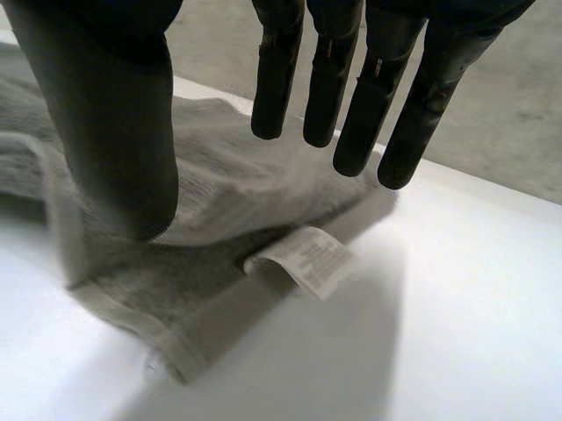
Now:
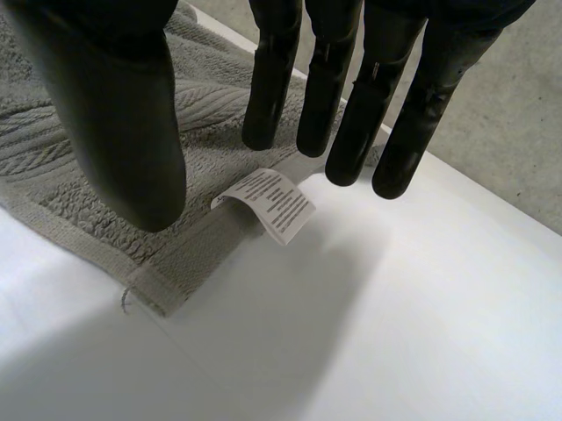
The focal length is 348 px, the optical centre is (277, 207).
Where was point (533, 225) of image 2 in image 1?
[507, 193]
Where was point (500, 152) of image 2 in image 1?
[460, 133]
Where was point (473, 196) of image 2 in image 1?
[448, 179]
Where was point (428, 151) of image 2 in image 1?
hidden
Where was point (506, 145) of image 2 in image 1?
[462, 126]
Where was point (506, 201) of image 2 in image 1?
[476, 176]
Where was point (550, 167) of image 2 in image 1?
[506, 138]
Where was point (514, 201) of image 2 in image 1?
[483, 174]
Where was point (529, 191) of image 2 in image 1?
[495, 163]
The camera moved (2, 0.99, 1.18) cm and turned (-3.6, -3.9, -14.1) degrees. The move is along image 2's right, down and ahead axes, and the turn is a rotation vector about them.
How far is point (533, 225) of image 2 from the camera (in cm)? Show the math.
Match in image 1: (507, 193)
Lens distortion: small
With the camera's turn undone = (507, 193) rotated by (3.6, 3.9, 14.1) degrees = (541, 232)
Parallax in x = 541 - 533 = 8 px, too small to triangulate
Depth by eye: about 46.5 cm
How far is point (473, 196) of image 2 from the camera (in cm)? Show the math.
Match in image 1: (448, 179)
Lens distortion: small
With the camera's turn undone = (448, 179) rotated by (3.6, 3.9, 14.1) degrees = (483, 203)
Parallax in x = 483 - 473 = 10 px
Pixels from centre = 483 - 277 = 206 px
Depth = (focal length * move right - pixels from centre * move ahead) / parallax = (348 * 2 - 206 * 1.18) / 10 = (696 - 243.08) / 10 = 452.92 / 10 = 45.3 cm
